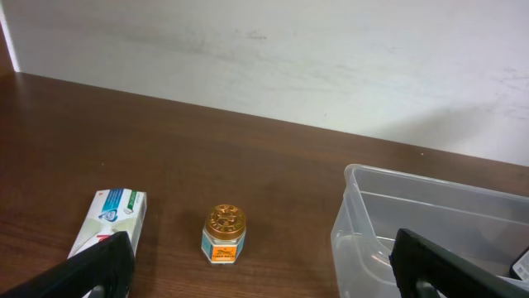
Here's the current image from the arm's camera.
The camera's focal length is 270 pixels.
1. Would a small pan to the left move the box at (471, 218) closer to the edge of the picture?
yes
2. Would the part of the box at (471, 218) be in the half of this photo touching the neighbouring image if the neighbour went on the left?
no
